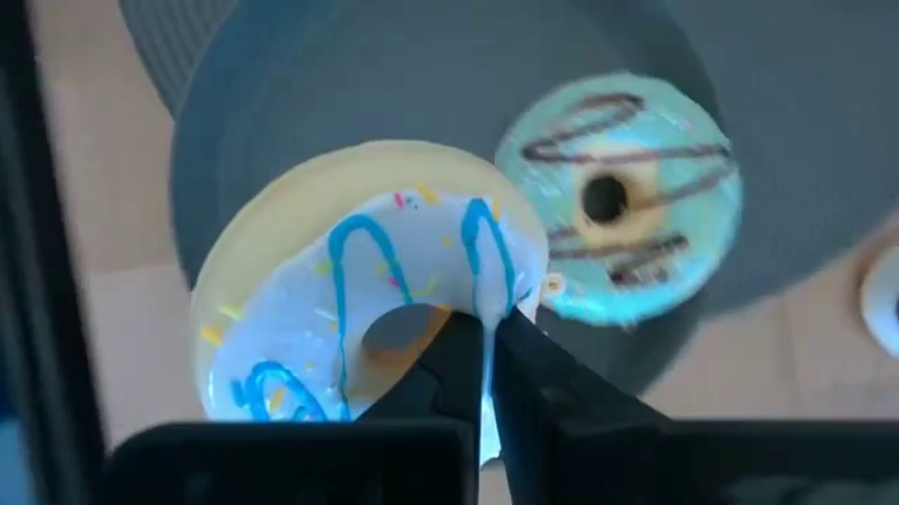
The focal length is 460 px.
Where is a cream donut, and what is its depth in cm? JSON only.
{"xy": [391, 226], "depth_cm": 8.9}
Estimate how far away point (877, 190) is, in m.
0.177
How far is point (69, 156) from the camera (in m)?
0.167
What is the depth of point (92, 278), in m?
0.168
